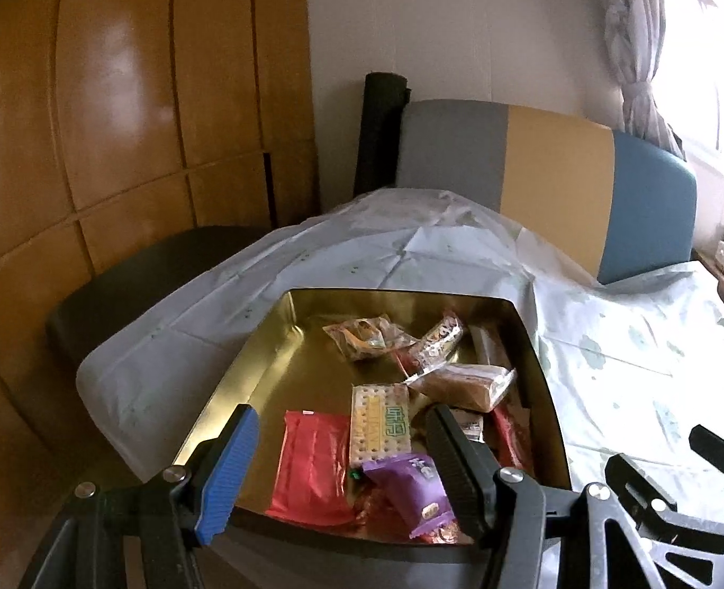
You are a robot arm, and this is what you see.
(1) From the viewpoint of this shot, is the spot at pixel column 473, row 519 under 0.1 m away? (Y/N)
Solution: Y
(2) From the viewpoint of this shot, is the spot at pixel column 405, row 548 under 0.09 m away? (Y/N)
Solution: N
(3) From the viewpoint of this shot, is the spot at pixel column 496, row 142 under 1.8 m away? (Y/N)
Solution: Y
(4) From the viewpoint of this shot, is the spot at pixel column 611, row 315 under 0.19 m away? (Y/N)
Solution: N
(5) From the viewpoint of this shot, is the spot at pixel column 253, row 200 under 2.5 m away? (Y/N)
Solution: Y
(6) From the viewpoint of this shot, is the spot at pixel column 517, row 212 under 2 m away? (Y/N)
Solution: Y
